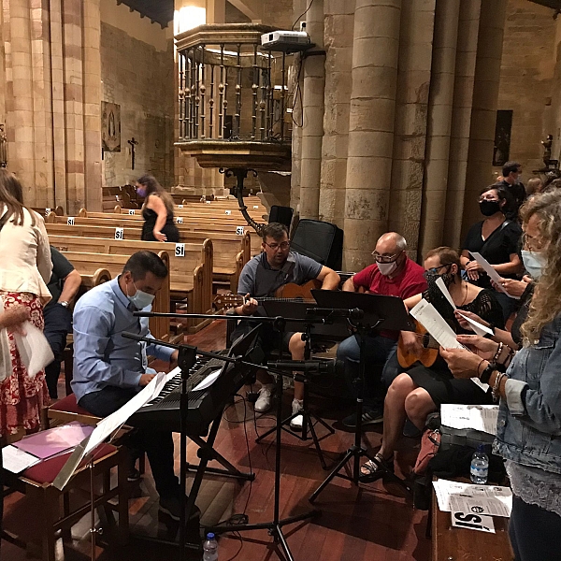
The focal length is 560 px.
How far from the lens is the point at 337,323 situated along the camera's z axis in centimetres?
305

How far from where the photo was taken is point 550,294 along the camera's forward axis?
1560 millimetres

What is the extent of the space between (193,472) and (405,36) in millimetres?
3923

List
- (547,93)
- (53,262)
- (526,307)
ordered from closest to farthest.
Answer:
(526,307) → (53,262) → (547,93)

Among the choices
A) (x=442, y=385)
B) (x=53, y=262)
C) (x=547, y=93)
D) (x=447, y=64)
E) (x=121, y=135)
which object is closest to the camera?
(x=442, y=385)

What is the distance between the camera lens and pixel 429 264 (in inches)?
144

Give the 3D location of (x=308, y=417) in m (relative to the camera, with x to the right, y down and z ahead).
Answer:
(0.18, 0.91, 3.75)

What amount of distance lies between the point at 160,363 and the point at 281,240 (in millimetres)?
1868

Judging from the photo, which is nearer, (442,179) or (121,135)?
(442,179)

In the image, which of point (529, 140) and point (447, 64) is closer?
point (447, 64)

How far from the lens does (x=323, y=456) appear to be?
141 inches

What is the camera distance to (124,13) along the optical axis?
18.1 metres

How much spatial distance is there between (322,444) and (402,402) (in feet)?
2.44

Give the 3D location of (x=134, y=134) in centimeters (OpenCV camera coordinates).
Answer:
(-500, -500, 1919)

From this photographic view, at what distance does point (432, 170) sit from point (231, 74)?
43.6 ft

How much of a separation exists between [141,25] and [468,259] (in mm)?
18095

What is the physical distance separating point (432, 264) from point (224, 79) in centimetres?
388

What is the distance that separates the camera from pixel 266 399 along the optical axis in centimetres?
431

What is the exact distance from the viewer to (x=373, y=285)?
423 centimetres

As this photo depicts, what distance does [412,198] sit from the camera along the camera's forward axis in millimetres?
5090

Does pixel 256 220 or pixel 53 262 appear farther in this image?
pixel 256 220

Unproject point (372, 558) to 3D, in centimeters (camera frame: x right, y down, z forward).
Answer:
(45, 134, 271)

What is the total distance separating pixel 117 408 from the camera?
9.48 ft
